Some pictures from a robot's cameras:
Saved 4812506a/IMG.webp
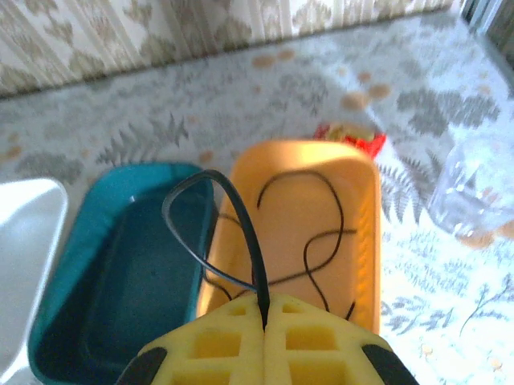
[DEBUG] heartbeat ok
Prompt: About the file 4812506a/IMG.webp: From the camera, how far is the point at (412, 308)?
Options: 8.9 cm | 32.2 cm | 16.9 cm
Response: 32.2 cm

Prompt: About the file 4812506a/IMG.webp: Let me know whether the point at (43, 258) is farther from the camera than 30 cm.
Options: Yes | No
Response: Yes

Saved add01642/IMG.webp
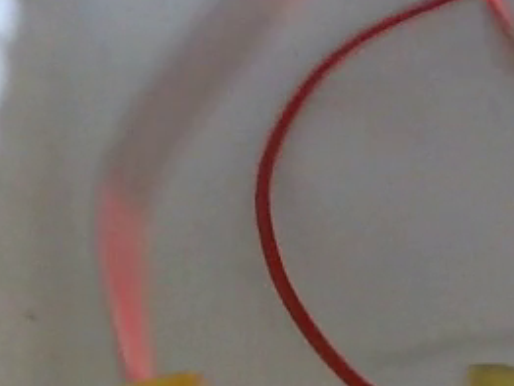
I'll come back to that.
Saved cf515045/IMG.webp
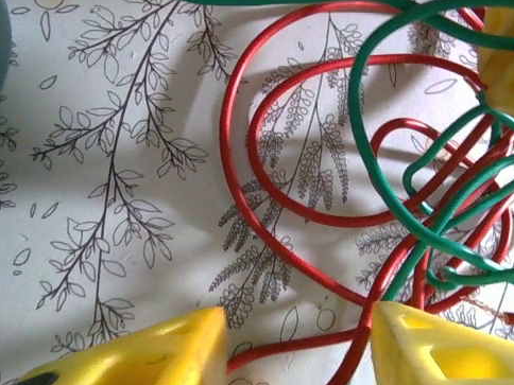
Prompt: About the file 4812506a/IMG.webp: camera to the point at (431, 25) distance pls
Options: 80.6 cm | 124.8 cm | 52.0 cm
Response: 52.0 cm

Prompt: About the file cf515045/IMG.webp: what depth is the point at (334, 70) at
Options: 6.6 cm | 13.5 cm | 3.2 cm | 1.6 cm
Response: 13.5 cm

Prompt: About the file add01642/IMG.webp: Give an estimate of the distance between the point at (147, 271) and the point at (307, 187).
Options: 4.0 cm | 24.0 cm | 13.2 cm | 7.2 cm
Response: 4.0 cm

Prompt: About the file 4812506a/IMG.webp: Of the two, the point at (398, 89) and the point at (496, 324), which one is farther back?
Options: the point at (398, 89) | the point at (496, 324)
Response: the point at (398, 89)

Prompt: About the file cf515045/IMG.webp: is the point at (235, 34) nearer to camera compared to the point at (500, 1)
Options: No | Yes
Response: No

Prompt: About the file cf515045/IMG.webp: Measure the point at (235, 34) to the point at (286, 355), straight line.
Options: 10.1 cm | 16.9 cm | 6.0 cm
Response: 10.1 cm

